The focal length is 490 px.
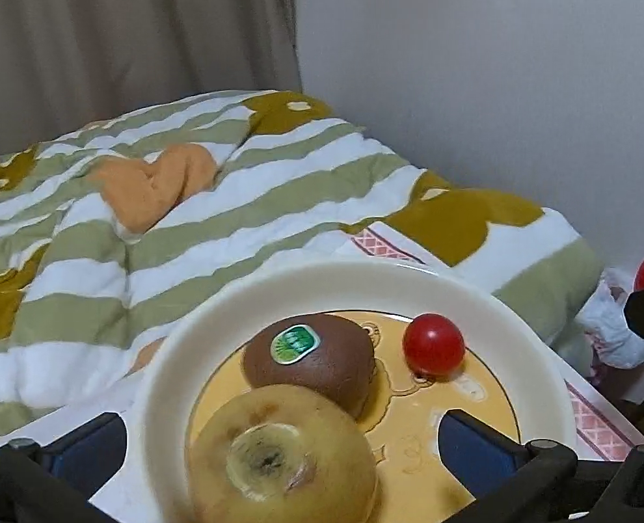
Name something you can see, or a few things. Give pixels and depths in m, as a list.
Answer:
- cherry tomato [434,345]: 0.235 m
- apple [283,468]: 0.149 m
- kiwi [312,366]: 0.206 m

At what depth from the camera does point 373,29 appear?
0.958 meters

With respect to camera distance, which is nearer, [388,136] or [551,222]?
[551,222]

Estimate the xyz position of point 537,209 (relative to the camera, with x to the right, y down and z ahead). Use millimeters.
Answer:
(250, -63, 524)

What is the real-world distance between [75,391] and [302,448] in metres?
0.394

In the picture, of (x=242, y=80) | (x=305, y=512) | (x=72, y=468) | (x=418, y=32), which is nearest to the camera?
(x=72, y=468)

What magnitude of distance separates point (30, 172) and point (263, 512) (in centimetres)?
96.0

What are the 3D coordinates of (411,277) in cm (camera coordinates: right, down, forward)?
(5.1, 0.9, 27.2)

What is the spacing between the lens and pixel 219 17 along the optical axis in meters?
1.211

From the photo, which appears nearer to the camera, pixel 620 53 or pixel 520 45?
pixel 620 53

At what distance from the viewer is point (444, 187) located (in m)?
0.648

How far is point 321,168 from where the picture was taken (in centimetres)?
78.1

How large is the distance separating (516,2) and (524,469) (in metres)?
0.776

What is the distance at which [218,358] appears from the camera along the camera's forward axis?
0.808ft

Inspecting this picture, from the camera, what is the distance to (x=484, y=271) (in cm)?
47.0

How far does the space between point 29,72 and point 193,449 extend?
3.984ft

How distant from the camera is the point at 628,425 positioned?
21.0cm

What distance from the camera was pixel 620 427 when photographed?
21.0cm
